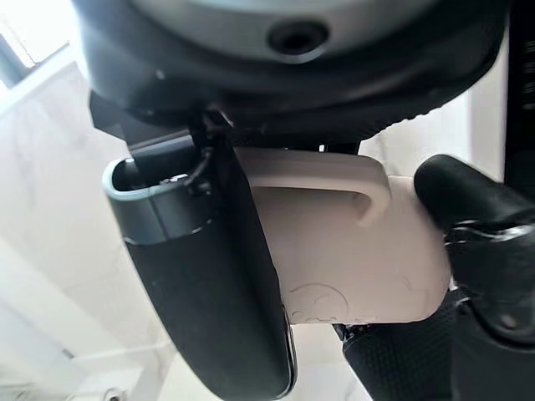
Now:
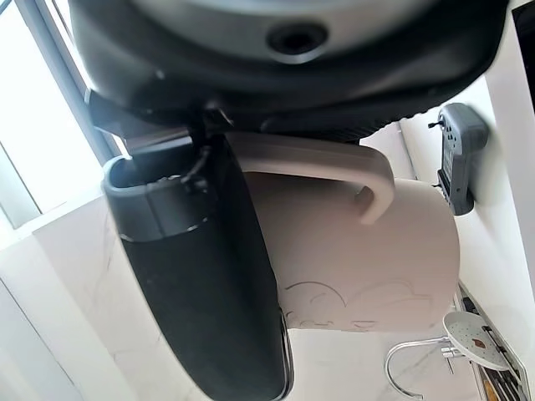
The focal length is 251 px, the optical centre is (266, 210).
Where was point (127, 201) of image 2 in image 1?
on the gripper
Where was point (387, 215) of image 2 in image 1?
moved
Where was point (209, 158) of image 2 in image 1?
on the gripper
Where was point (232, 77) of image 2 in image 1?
on the gripper
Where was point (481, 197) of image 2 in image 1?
hidden
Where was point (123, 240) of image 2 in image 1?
on the gripper
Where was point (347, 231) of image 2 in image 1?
moved
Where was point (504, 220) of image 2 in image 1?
hidden
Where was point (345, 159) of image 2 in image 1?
moved
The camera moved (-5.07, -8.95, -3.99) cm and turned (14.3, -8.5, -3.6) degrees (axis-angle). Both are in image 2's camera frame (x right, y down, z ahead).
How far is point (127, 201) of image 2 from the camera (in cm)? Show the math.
Match in image 1: it moves with the camera, so can't triangulate
Depth ≈ 5.5 cm
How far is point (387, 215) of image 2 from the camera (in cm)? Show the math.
Match in image 1: it moved, so can't triangulate
Depth ≈ 9.9 cm
